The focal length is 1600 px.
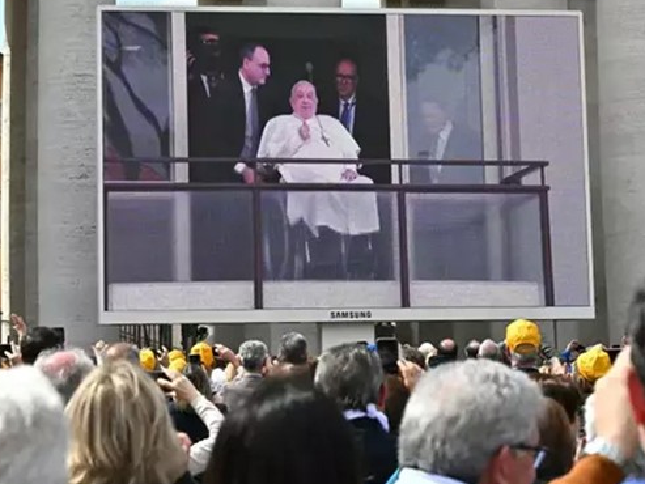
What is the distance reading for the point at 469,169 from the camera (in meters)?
25.6

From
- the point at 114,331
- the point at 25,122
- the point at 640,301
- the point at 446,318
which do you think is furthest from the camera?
the point at 25,122

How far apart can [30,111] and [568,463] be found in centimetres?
2986

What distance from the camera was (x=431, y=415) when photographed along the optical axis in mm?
4614

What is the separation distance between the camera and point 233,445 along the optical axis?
3609mm

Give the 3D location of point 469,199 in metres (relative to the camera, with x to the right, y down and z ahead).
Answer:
(2.30, -0.67, 25.28)

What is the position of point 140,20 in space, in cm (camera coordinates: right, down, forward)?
(-284, -347, 2489)

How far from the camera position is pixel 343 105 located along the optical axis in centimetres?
2574

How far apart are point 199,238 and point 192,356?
881 centimetres

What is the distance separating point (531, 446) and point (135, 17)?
21.0 m

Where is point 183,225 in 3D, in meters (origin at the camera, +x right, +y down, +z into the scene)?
(-2.12, -0.25, 24.46)

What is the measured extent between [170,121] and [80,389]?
20298mm

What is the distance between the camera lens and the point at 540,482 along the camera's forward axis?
6.26 meters

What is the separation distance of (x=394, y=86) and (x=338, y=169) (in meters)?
1.87

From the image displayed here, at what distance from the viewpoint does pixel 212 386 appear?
13833mm

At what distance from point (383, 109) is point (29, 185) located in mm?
12027

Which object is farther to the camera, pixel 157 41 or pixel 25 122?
pixel 25 122

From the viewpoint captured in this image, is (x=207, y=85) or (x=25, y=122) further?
(x=25, y=122)

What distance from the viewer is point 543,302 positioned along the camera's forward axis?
25.3 meters

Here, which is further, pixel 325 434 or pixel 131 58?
pixel 131 58

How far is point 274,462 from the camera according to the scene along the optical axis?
3520mm

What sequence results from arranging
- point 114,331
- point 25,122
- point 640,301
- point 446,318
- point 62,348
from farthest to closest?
point 25,122
point 114,331
point 446,318
point 62,348
point 640,301

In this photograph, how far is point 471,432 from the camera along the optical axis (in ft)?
15.0
